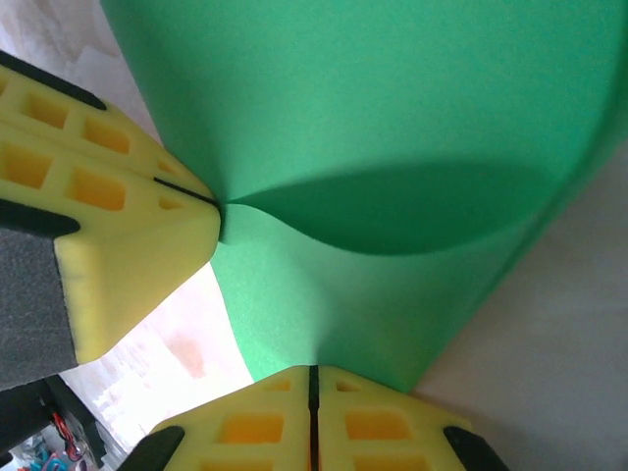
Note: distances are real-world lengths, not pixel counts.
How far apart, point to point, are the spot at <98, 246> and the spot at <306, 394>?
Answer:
5 centimetres
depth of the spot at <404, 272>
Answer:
7 centimetres
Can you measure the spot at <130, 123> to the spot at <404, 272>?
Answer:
7 centimetres
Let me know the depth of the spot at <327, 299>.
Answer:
8 centimetres
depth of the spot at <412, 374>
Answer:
7 centimetres
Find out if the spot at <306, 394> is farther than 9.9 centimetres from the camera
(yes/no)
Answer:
no
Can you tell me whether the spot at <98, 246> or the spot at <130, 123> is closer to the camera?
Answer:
the spot at <98, 246>
